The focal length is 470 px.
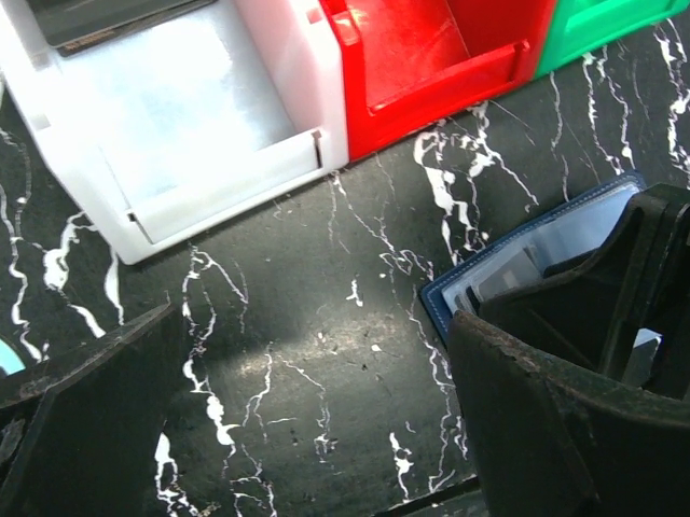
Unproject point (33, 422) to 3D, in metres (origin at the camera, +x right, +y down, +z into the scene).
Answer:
(-0.049, 0.026, 0.070)

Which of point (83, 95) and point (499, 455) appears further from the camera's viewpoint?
point (83, 95)

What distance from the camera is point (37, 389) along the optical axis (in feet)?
0.26

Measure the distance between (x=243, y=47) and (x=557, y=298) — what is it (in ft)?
0.68

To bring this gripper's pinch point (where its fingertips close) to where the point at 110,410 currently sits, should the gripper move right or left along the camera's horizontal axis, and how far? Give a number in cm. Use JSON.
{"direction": "left", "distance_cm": 4.0}

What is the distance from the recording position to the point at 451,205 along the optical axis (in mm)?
290

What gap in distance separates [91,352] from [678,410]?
0.363 feet

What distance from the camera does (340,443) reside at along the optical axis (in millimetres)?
270

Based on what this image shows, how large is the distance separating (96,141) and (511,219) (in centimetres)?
24.6

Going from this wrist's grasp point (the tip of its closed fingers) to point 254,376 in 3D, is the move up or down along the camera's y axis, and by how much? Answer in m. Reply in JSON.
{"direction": "down", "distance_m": 0.047}

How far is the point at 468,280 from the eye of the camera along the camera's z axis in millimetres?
282

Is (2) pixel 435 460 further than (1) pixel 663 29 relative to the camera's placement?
No

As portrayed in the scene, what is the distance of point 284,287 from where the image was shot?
0.26 meters

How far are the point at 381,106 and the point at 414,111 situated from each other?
23 millimetres

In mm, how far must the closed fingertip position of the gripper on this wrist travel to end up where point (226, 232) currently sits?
122

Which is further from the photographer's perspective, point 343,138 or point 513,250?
point 513,250

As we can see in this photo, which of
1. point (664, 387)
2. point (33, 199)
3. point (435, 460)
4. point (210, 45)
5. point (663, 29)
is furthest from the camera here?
point (663, 29)

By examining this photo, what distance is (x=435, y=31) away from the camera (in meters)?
0.28

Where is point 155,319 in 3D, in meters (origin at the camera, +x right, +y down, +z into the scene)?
(-0.053, 0.017, 0.128)

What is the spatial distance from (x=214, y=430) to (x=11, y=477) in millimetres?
197

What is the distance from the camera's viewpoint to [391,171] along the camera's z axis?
0.28 metres

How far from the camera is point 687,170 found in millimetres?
340

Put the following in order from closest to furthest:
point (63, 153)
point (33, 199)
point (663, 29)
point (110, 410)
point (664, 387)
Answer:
point (110, 410), point (63, 153), point (664, 387), point (33, 199), point (663, 29)

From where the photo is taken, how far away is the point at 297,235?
0.26 meters

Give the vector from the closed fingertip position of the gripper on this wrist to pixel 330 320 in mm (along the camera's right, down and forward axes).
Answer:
(2, 17, 120)

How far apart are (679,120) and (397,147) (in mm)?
215

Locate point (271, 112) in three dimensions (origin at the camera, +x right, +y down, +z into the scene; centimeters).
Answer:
(-4.1, -8.1, 25.7)
